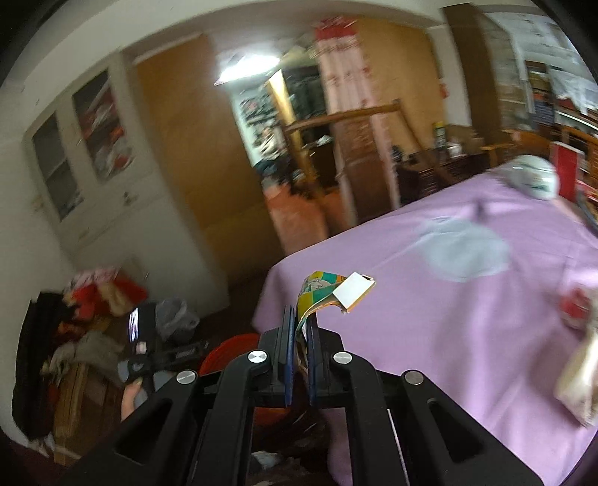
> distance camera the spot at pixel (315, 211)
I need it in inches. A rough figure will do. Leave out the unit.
107
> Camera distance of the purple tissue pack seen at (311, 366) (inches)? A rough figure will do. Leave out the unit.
Can't see any purple tissue pack.
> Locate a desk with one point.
(467, 318)
